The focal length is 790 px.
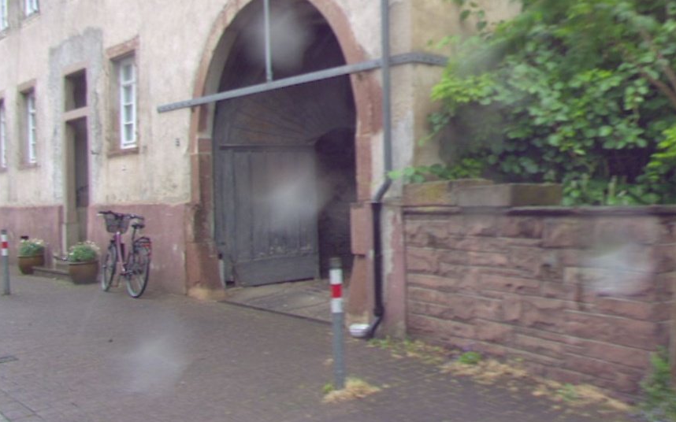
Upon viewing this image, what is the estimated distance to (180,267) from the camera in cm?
1124

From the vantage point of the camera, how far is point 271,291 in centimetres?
1084

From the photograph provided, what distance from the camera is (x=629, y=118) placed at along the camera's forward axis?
23.0ft

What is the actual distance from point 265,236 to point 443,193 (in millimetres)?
5072

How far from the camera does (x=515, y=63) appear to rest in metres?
7.38

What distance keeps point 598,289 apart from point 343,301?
16.6 feet

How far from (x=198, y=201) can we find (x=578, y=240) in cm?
683

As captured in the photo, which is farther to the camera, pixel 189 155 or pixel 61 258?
pixel 61 258

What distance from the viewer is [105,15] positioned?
1363cm

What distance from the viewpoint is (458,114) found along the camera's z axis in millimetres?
7285

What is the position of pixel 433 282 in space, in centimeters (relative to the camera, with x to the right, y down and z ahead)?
(85, 61, 692)

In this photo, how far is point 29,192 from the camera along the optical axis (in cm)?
1695

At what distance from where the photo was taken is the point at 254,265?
11332mm

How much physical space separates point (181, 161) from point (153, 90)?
4.29 ft

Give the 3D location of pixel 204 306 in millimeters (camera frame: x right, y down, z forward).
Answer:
(-1626, 1170, 10393)

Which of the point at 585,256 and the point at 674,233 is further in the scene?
the point at 585,256

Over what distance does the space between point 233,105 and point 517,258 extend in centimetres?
635

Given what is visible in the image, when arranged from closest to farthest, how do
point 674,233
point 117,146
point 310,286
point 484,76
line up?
point 674,233 < point 484,76 < point 310,286 < point 117,146

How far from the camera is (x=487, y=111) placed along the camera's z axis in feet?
25.2

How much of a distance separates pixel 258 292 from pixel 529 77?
5403 millimetres

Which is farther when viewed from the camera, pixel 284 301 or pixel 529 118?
pixel 284 301

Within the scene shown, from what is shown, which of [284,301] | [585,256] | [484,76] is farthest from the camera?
[284,301]

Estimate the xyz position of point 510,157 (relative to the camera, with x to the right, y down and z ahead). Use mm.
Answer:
(1786, -532, 7978)
